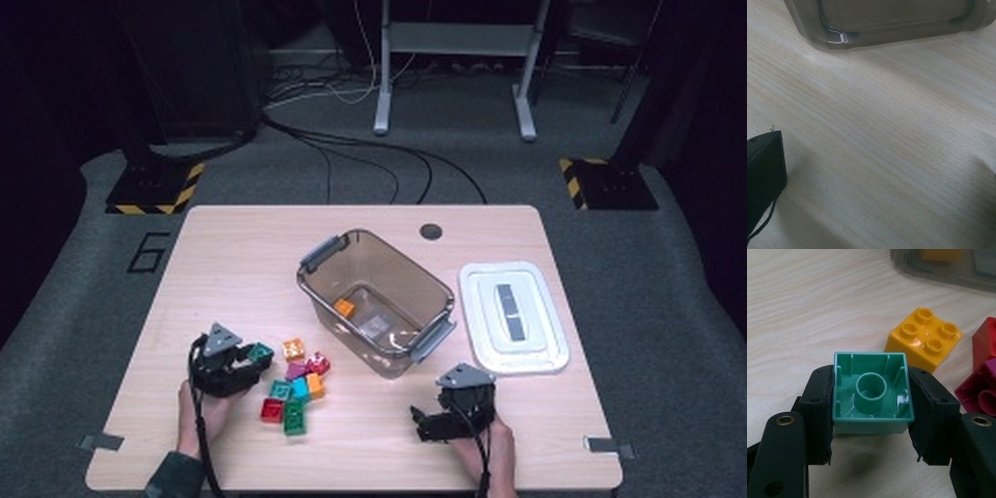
The picture puts pixel (897, 428) at a depth of 9.1 centimeters.
The estimated depth of pixel (894, 466) from the camera is 11.0 centimeters.
Pixel (988, 422) lies at roughly 7.2 centimeters from the camera.
Out of pixel (962, 385) and pixel (886, 372), the one further from the camera is pixel (962, 385).
Of pixel (939, 262) and pixel (766, 401), the one nearer the lens is pixel (766, 401).
The straight-line distance between pixel (766, 401) and pixel (939, 262) is 17.5 centimeters.
